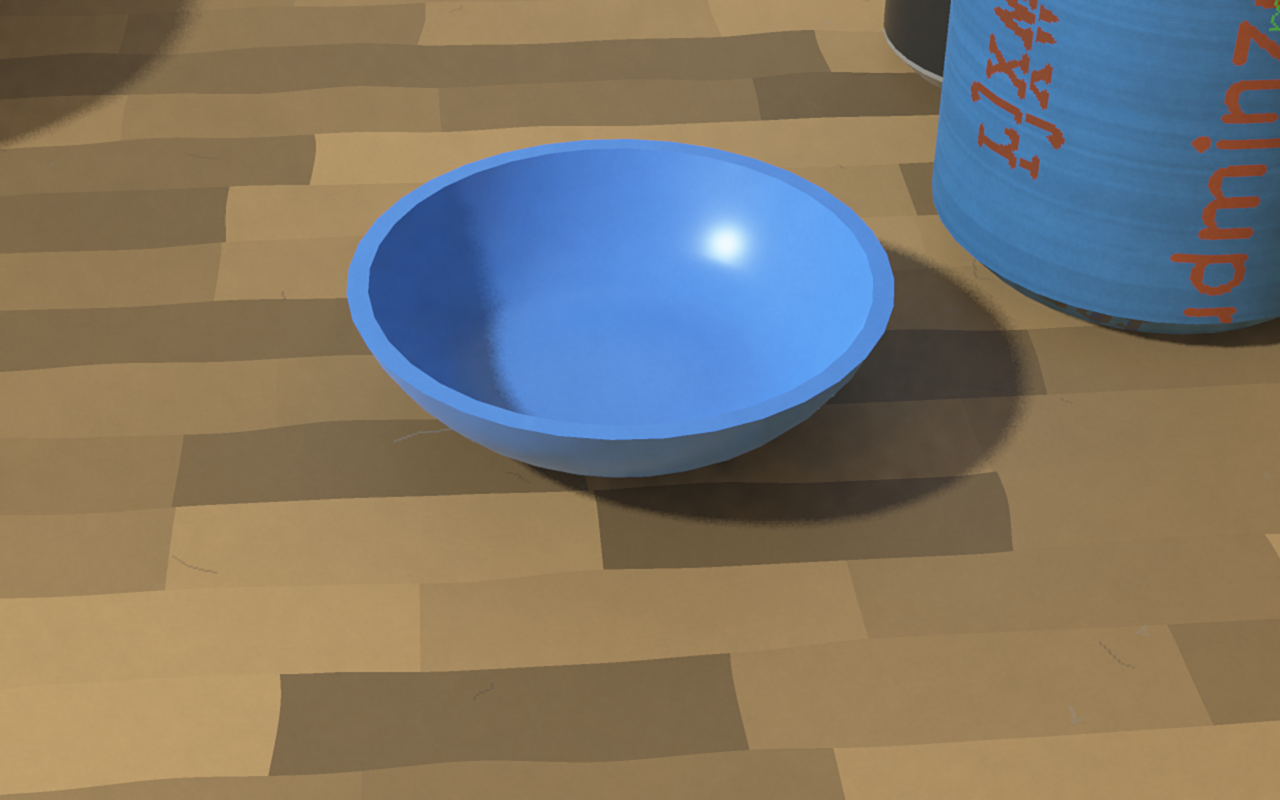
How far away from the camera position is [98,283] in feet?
1.104

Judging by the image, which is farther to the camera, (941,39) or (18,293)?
(941,39)

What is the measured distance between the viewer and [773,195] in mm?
324

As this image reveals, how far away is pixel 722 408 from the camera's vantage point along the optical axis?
0.305 metres

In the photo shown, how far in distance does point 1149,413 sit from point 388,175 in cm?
13.6

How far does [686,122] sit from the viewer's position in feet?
1.249

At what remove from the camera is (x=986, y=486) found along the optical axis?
0.975ft

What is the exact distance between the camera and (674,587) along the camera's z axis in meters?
0.279

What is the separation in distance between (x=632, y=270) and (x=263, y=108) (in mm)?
91

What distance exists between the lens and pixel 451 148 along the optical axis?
1.222 ft

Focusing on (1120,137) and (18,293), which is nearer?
(1120,137)

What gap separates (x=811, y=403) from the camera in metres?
0.281

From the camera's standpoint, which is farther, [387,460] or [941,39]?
[941,39]

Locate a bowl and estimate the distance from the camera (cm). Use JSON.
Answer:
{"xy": [620, 303], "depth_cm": 32.6}

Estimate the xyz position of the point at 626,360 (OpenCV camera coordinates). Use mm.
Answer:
(-2, -6, 314)

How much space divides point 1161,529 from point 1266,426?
3.1 centimetres

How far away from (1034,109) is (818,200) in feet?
0.113

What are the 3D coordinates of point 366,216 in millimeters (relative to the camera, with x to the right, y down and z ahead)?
(-46, -31, 354)
